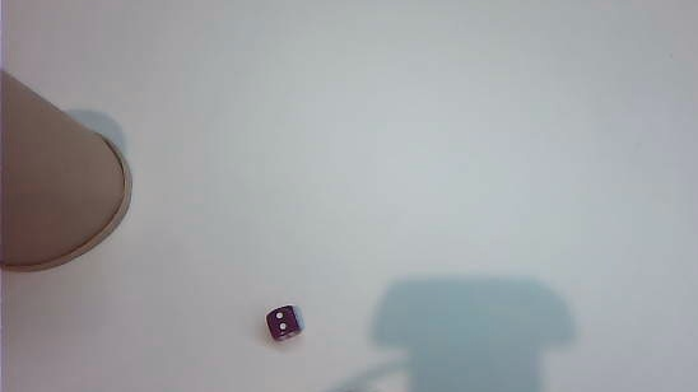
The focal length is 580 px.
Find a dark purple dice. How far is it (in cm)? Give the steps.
Position in the image: (284, 320)
Edges: (269, 327), (300, 317)
Size in pixels = √((300 − 269)² + (327 − 317)²) = 33 px
Real size ≈ 1.4 cm
Distance = focal length × real size ÷ size in pixels = 580 × 1.4 ÷ 33 = 24.6 cm
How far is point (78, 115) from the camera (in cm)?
30.5
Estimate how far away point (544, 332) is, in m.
0.266
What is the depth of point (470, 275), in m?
0.276
